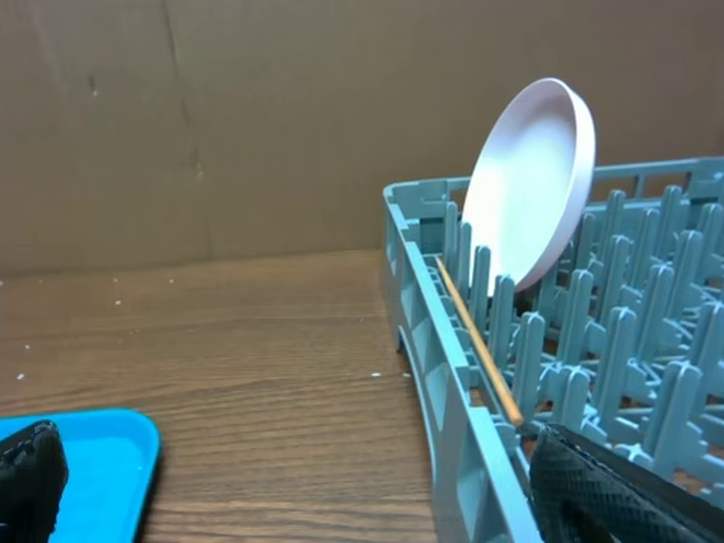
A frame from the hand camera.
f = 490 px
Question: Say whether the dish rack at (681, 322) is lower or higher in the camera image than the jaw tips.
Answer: higher

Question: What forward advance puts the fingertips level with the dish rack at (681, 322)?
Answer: 0.274 meters

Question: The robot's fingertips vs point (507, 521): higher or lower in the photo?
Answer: higher

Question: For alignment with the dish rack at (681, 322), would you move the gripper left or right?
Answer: right

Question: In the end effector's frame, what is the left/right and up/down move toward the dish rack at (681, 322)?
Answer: right 0.314 meters, down 0.133 meters

